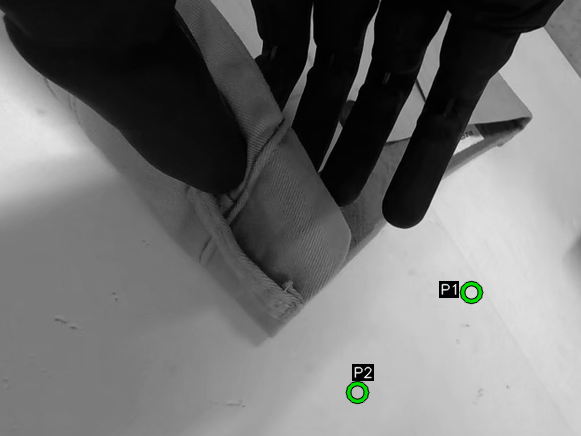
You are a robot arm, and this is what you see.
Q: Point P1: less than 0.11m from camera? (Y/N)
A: N.
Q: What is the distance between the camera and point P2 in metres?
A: 0.156m.
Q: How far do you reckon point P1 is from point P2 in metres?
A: 0.107m.
